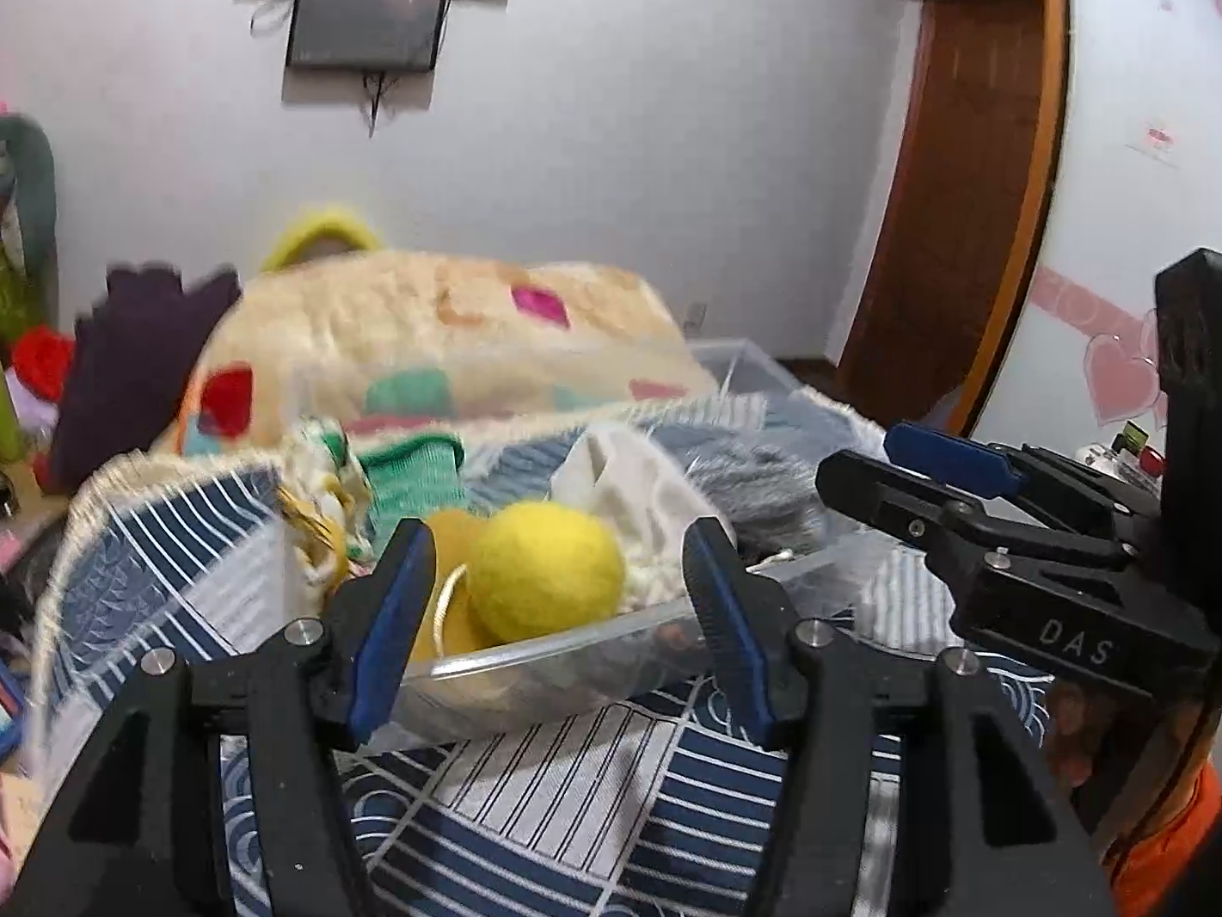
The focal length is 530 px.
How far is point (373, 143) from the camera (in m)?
1.262
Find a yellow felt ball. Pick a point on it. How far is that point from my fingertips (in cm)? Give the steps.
Where the fingertips would meet: pixel (560, 534), depth ~ 13.1 cm
Yellow felt ball: pixel (543, 568), depth ~ 14.4 cm
Forward = object depth - fingertip depth = 14.4 - 13.1 = 1.3 cm
Right of the fingertips ~ -0.5 cm
Down from the fingertips ~ 1.4 cm
Straight-line distance = sqrt(forward**2 + right**2 + down**2) = sqrt(1.3**2 + (-0.5)**2 + 1.4**2) = 2.0 cm
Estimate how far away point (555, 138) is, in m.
1.432
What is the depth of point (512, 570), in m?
0.145
